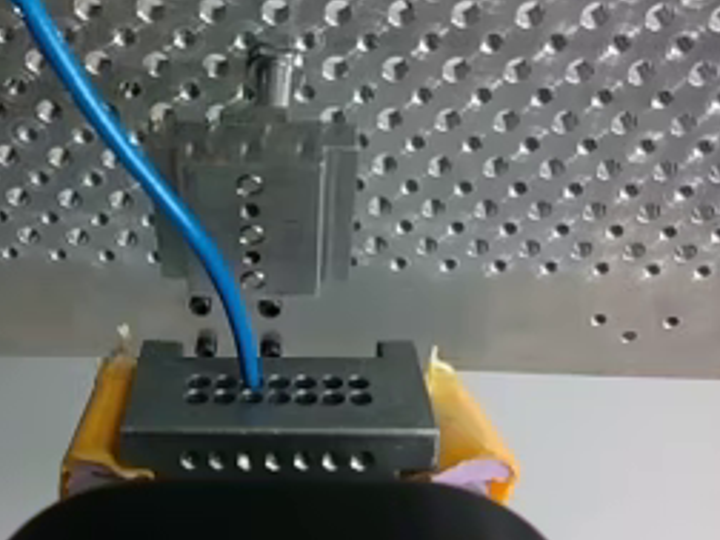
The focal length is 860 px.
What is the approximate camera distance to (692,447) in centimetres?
91.8

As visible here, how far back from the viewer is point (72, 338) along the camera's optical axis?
383 millimetres

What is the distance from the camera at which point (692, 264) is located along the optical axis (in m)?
0.360

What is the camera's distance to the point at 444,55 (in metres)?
0.289

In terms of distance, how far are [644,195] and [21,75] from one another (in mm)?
230

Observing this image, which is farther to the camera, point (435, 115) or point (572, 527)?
point (572, 527)

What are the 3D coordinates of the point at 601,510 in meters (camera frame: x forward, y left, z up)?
(0.850, -0.227, -0.228)

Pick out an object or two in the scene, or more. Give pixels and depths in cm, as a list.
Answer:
- connector (281,407): 11.2 cm
- fixture (258,221): 19.5 cm

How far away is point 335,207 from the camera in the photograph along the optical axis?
19.7 cm

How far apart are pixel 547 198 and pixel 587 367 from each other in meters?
0.106

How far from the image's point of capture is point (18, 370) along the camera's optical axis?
862 millimetres

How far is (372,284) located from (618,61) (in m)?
0.129

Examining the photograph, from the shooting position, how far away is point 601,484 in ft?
2.857

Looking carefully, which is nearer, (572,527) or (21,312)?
(21,312)

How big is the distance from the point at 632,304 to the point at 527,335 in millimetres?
45

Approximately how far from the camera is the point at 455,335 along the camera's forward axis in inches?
15.26

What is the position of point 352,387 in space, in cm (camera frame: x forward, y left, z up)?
(11.7, 0.1, -1.6)

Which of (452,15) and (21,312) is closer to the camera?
(452,15)
